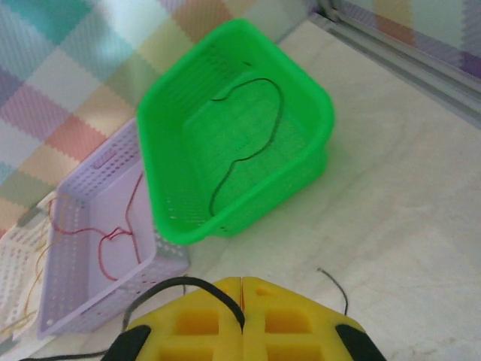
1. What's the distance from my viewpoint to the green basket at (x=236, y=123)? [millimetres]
about 534 mm
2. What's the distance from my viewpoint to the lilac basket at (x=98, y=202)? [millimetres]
about 676 mm
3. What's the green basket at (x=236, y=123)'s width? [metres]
about 0.264 m
